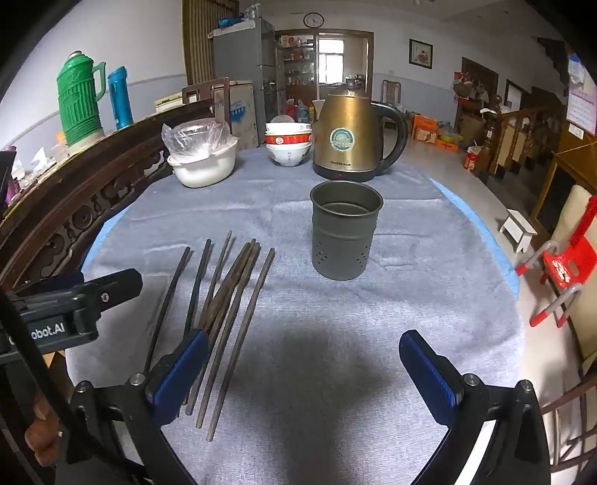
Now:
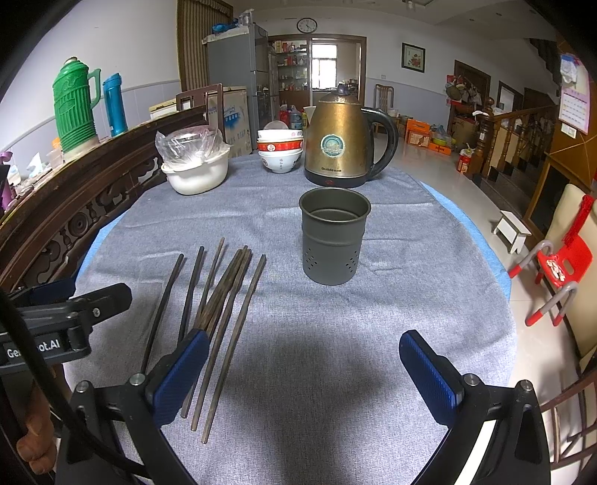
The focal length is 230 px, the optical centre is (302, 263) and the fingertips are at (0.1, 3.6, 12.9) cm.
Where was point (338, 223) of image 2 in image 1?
[350, 217]
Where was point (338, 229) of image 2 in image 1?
[349, 223]
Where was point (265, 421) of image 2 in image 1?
[272, 418]
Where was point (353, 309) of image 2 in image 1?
[364, 304]
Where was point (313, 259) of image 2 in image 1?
[323, 254]
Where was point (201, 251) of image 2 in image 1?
[208, 244]
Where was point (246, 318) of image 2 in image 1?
[254, 312]
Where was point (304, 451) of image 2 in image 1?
[312, 450]
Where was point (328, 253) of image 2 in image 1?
[339, 247]
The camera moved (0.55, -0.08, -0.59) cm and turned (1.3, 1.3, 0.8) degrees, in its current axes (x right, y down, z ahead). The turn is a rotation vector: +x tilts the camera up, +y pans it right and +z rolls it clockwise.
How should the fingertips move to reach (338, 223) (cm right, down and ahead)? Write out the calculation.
Same point in image 1: (350, 217)
Lens distortion: small
Corrected for the turn = (350, 217) rotated by (-1.3, -1.3, -0.8) degrees = (344, 222)
Parallax in x = 344 - 338 = 6 px, too small to triangulate
Depth by eye ≈ 23.1 cm
Right of the camera = (x - centre x) * depth / focal length = (338 - 302) * 23.1 / 230 = 3.6 cm
Down from the camera = (y - centre y) * depth / focal length = (223 - 263) * 23.1 / 230 = -4.0 cm
Offset = (right, down, depth) - fingertips = (3.6, -4.0, 23.1) - (0.1, 3.6, 12.9) = (3.5, -7.6, 10.2) cm
Between the fingers? no
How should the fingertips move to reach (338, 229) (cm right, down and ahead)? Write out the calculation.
Same point in image 1: (349, 223)
Lens distortion: small
Corrected for the turn = (349, 223) rotated by (-1.3, -1.3, -0.8) degrees = (343, 228)
Parallax in x = 343 - 338 = 5 px, too small to triangulate
Depth by eye ≈ 23.6 cm
Right of the camera = (x - centre x) * depth / focal length = (338 - 302) * 23.6 / 230 = 3.7 cm
Down from the camera = (y - centre y) * depth / focal length = (229 - 263) * 23.6 / 230 = -3.5 cm
Offset = (right, down, depth) - fingertips = (3.7, -3.5, 23.6) - (0.1, 3.6, 12.9) = (3.6, -7.1, 10.7) cm
Between the fingers? no
